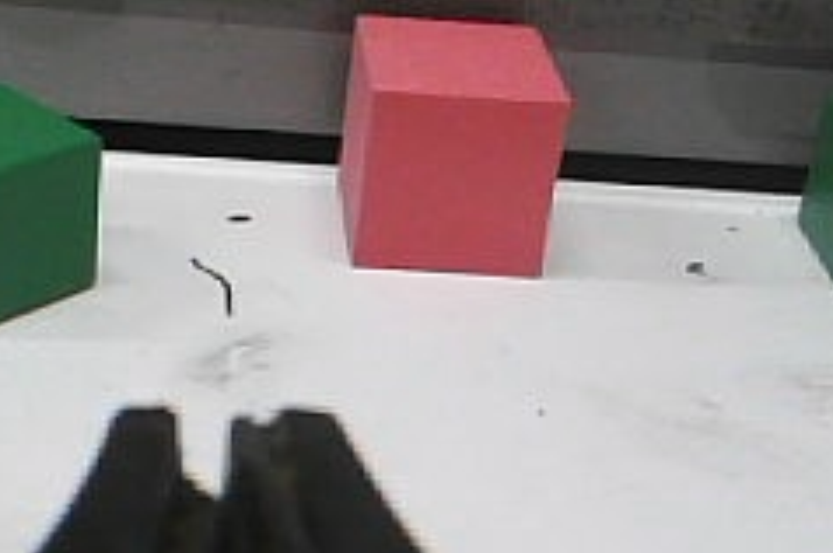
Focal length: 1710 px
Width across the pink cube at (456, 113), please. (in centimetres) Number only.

6.4

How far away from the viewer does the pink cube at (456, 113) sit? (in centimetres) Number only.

50.4

